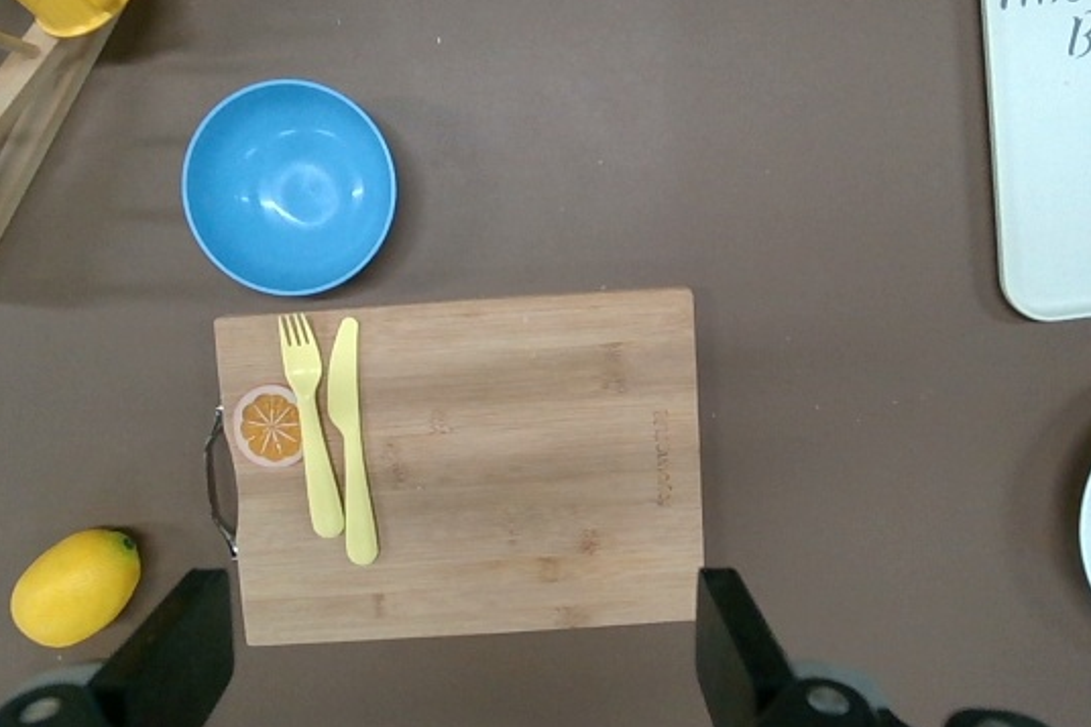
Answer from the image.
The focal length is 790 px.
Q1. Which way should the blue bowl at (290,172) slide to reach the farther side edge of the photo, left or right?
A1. right

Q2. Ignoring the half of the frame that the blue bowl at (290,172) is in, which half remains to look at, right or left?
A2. right

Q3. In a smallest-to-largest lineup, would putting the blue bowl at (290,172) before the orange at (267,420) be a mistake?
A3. yes

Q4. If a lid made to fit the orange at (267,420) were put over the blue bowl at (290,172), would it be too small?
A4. yes

